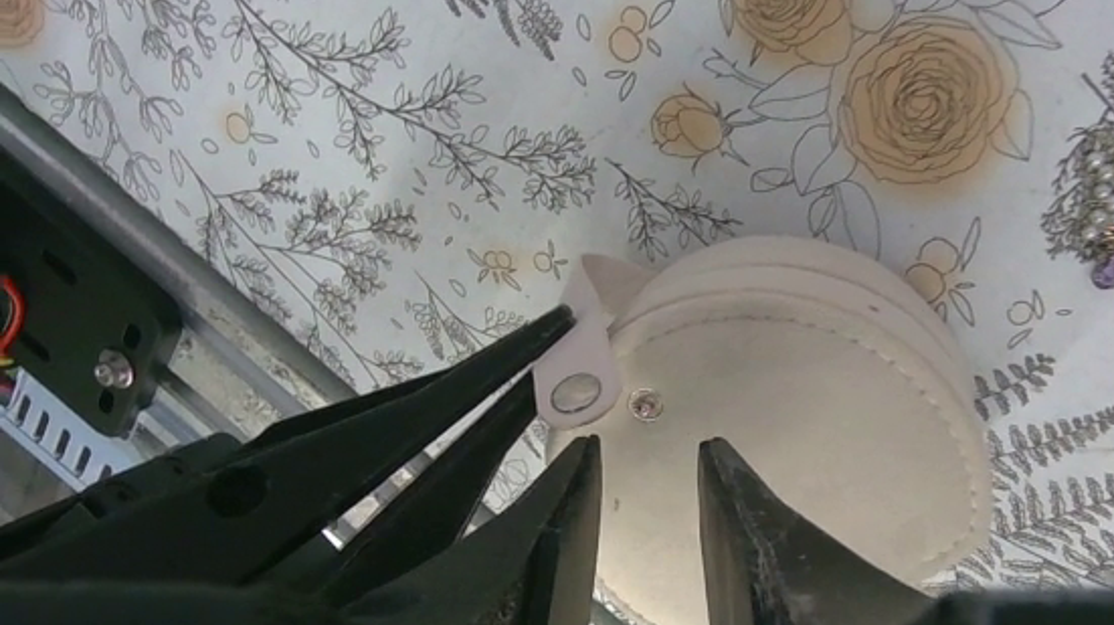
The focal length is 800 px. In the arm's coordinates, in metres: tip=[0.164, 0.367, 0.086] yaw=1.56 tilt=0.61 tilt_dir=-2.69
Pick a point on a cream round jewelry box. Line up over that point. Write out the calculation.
Cream round jewelry box: at (789, 348)
Going straight down, the gripper lands at: (686, 403)
Offset right in the image ≈ 0.022 m
Offset up in the image ≈ 0.014 m
Image right, in the arm's axes = (cos(yaw), sin(yaw)) = (cos(1.56), sin(1.56)) = (0.011, 1.000)
Image up, in the arm's axes = (-sin(yaw), cos(yaw)) = (-1.000, 0.011)
Move = offset right · image right + offset up · image up = 0.022 · (0.011, 1.000) + 0.014 · (-1.000, 0.011) = (-0.014, 0.022) m
New position = tip + move = (0.164, 0.367) + (-0.014, 0.022) = (0.150, 0.389) m
Distance to move = √((-0.014)² + 0.022²) = 0.026 m
Lined up before the move (within 0.02 m)? 0.026 ≥ 0.02, so no
